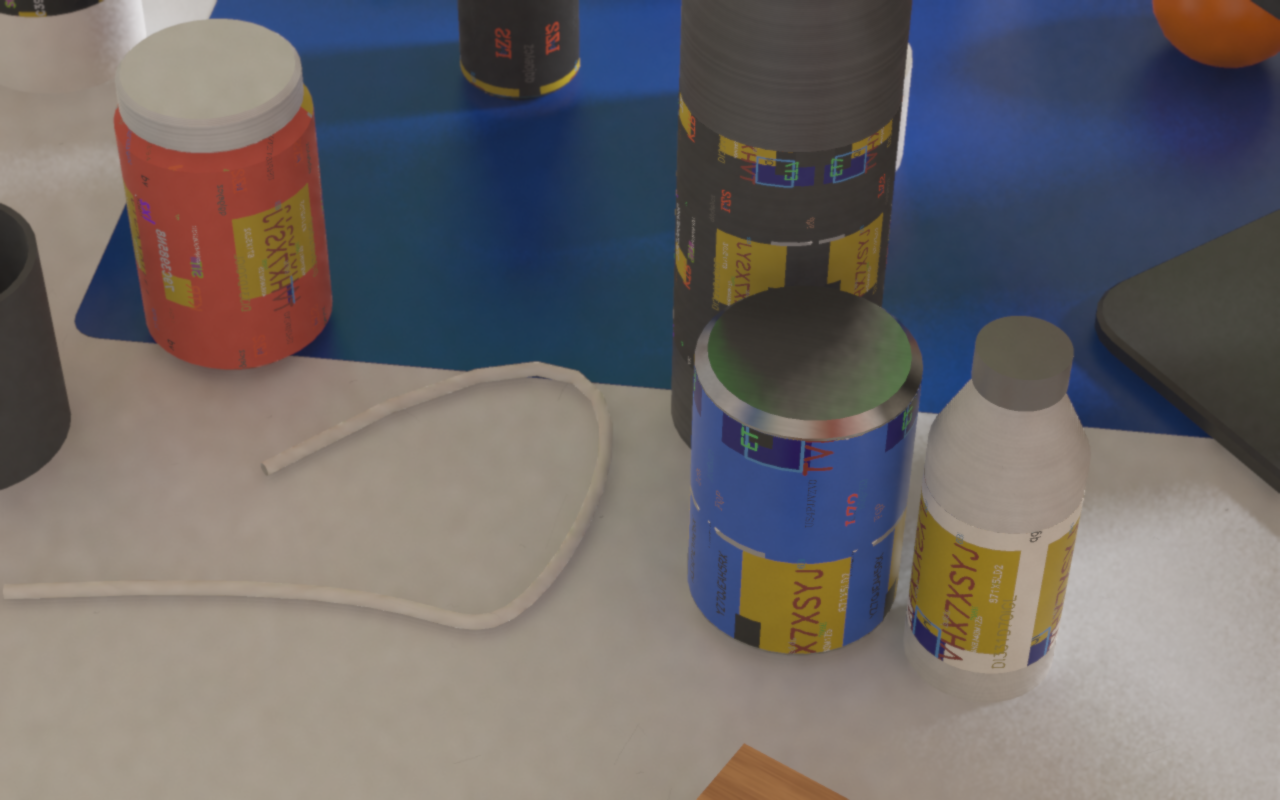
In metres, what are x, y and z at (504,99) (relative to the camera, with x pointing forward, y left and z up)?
(1.076, 0.060, 0.132)

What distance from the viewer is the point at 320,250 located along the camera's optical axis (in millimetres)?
932

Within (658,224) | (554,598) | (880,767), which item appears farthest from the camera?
(658,224)

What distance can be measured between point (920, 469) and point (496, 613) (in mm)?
173

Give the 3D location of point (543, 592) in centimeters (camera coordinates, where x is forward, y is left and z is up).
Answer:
(85.7, 3.4, -6.7)

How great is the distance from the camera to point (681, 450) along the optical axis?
0.91 metres

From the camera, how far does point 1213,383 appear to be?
0.93 m

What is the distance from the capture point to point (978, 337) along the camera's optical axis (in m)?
0.75

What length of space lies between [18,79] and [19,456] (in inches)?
9.79

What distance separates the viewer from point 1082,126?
41.97 inches

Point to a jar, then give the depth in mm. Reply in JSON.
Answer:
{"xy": [223, 193], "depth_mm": 879}

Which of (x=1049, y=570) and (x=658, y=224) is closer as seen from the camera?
(x=1049, y=570)

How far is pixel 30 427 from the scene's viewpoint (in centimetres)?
88.8

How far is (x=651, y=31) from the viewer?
1.12 metres

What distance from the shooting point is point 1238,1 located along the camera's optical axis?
1056mm

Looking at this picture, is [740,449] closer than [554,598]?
Yes

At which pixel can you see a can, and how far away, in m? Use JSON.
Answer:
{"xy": [800, 467], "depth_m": 0.774}

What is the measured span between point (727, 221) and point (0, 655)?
28.9cm

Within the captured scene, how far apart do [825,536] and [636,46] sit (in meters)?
0.38
